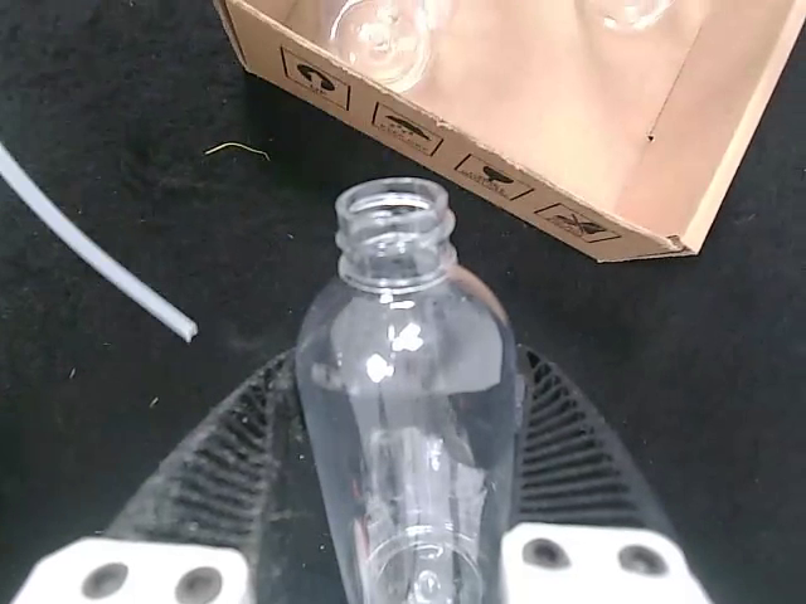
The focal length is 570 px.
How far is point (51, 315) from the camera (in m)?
0.202
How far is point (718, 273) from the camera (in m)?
0.227
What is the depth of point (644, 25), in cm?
22.6
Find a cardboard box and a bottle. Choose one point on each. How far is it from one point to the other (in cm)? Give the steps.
Cardboard box: pixel (435, 141), depth ~ 18.1 cm
Bottle: pixel (409, 365), depth ~ 10.7 cm
Offset across the image ~ 6.3 cm
Depth offset = 18.1 - 10.7 = 7.4 cm
Straight-line distance = sqrt(offset across the image**2 + depth offset**2) = sqrt(6.3**2 + 7.4**2) = 9.7 cm
